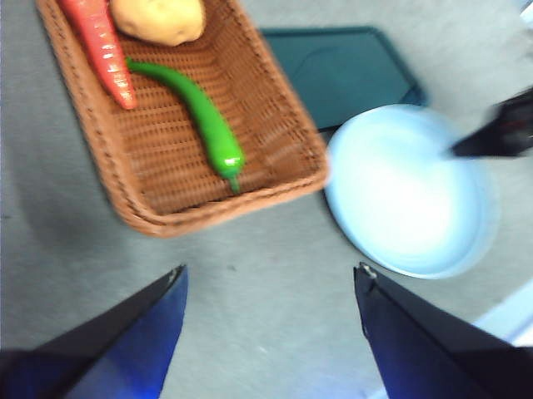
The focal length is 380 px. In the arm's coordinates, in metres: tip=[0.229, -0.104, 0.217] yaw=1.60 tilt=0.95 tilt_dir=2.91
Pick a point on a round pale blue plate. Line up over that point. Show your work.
Round pale blue plate: at (408, 195)
Going straight down, the gripper lands at: (184, 371)
Offset right in the picture ≈ 0.243 m
Offset up in the picture ≈ 0.204 m
Picture right, in the arm's axes = (cos(yaw), sin(yaw)) = (cos(1.60), sin(1.60)) = (-0.029, 1.000)
Picture up, in the arm's axes = (-sin(yaw), cos(yaw)) = (-1.000, -0.029)
Move = offset right × picture right + offset up × picture up = 0.243 × (-0.029, 1.000) + 0.204 × (-1.000, -0.029) = (-0.211, 0.237) m
Goal = tip + move = (0.229, -0.104) + (-0.211, 0.237) = (0.018, 0.133) m
Distance to move = √((-0.211)² + 0.237²) = 0.317 m
Lined up to begin with (within 0.02 m)? 0.317 ≥ 0.02, so no
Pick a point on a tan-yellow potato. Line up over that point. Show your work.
Tan-yellow potato: at (159, 17)
Going straight down, the gripper lands at: (184, 371)
Offset right in the picture ≈ -0.069 m
Offset up in the picture ≈ 0.302 m
Picture right, in the arm's axes = (cos(yaw), sin(yaw)) = (cos(1.60), sin(1.60)) = (-0.029, 1.000)
Picture up, in the arm's axes = (-sin(yaw), cos(yaw)) = (-1.000, -0.029)
Move = offset right × picture right + offset up × picture up = -0.069 × (-0.029, 1.000) + 0.302 × (-1.000, -0.029) = (-0.300, -0.078) m
Goal = tip + move = (0.229, -0.104) + (-0.300, -0.078) = (-0.071, -0.182) m
Distance to move = √((-0.300)² + (-0.078)²) = 0.310 m
Lined up to begin with (within 0.02 m)? 0.310 ≥ 0.02, so no
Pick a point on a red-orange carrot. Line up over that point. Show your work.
Red-orange carrot: at (101, 46)
Going straight down, the gripper lands at: (184, 371)
Offset right in the picture ≈ -0.111 m
Offset up in the picture ≈ 0.248 m
Picture right, in the arm's axes = (cos(yaw), sin(yaw)) = (cos(1.60), sin(1.60)) = (-0.029, 1.000)
Picture up, in the arm's axes = (-sin(yaw), cos(yaw)) = (-1.000, -0.029)
Move = offset right × picture right + offset up × picture up = -0.111 × (-0.029, 1.000) + 0.248 × (-1.000, -0.029) = (-0.245, -0.118) m
Goal = tip + move = (0.229, -0.104) + (-0.245, -0.118) = (-0.016, -0.222) m
Distance to move = √((-0.245)² + (-0.118)²) = 0.272 m
Lined up to begin with (within 0.02 m)? 0.272 ≥ 0.02, so no
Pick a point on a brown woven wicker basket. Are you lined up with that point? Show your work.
Brown woven wicker basket: at (179, 195)
Going straight down, the gripper lands at: (184, 371)
Offset right in the picture ≈ -0.024 m
Offset up in the picture ≈ 0.142 m
Picture right, in the arm's axes = (cos(yaw), sin(yaw)) = (cos(1.60), sin(1.60)) = (-0.029, 1.000)
Picture up, in the arm's axes = (-sin(yaw), cos(yaw)) = (-1.000, -0.029)
Move = offset right × picture right + offset up × picture up = -0.024 × (-0.029, 1.000) + 0.142 × (-1.000, -0.029) = (-0.141, -0.028) m
Goal = tip + move = (0.229, -0.104) + (-0.141, -0.028) = (0.088, -0.132) m
Distance to move = √((-0.141)² + (-0.028)²) = 0.144 m
Lined up (within 0.02 m)? 0.144 ≥ 0.02, so no
